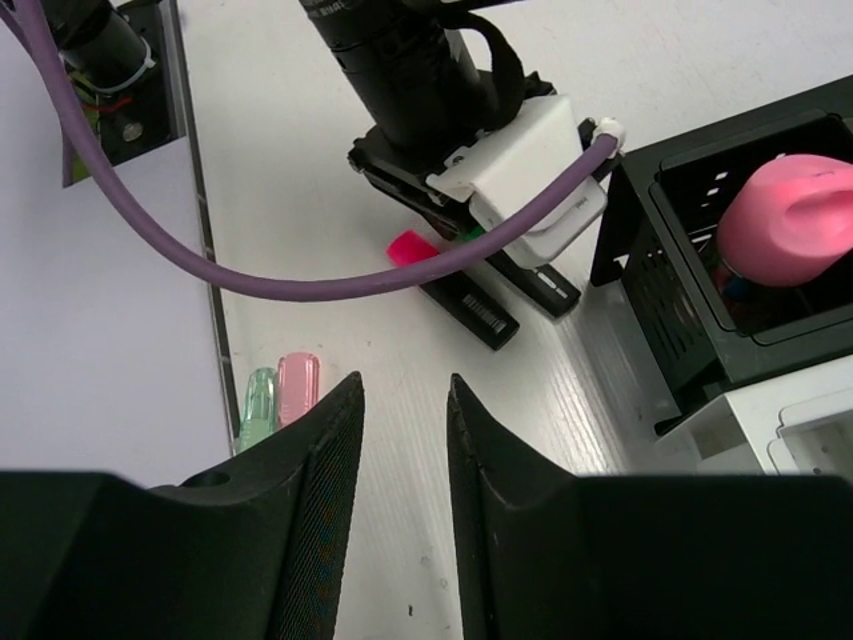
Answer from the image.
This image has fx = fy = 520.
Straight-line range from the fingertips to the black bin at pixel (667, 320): 16.5 centimeters.
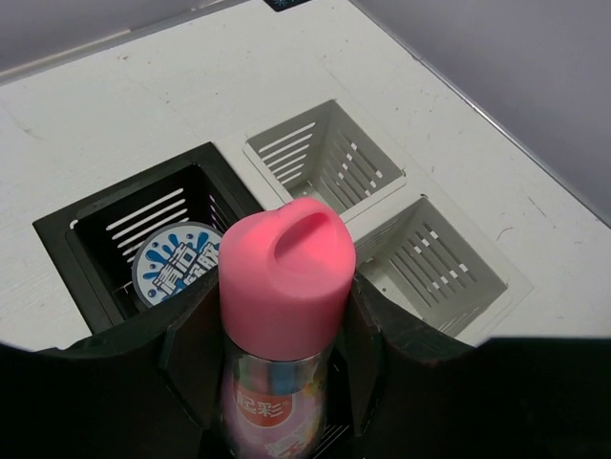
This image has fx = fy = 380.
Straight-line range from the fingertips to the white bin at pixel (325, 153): 18.0 centimeters.
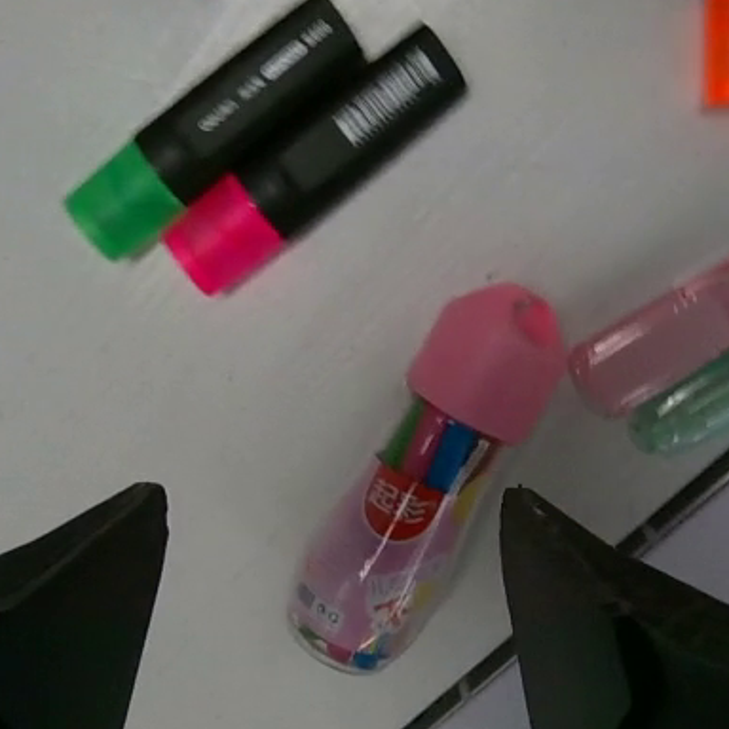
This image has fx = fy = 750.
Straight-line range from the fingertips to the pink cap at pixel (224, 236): 12.0 centimeters.
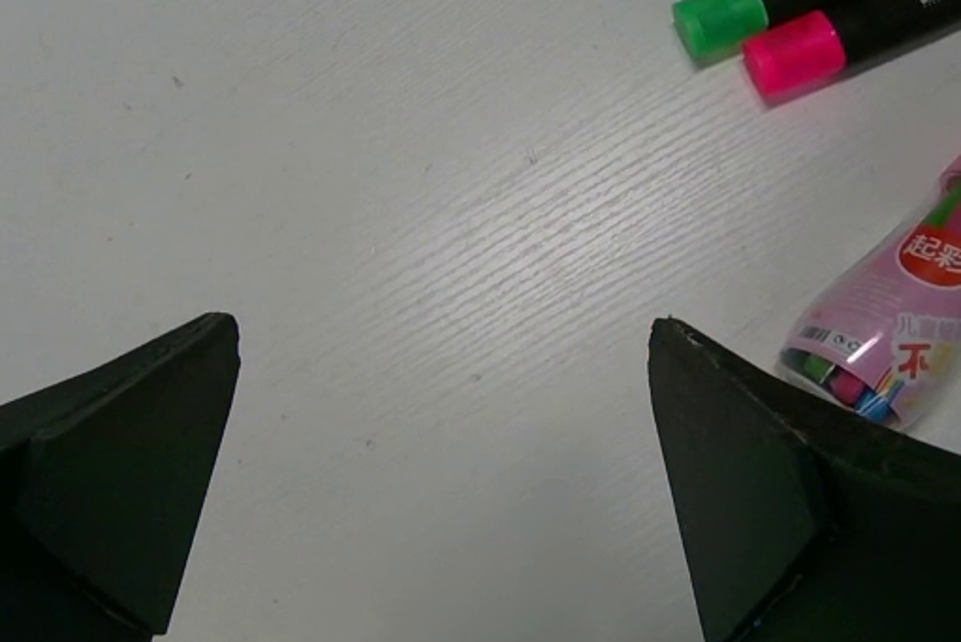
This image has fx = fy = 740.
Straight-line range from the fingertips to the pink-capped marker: 24.5 centimeters.
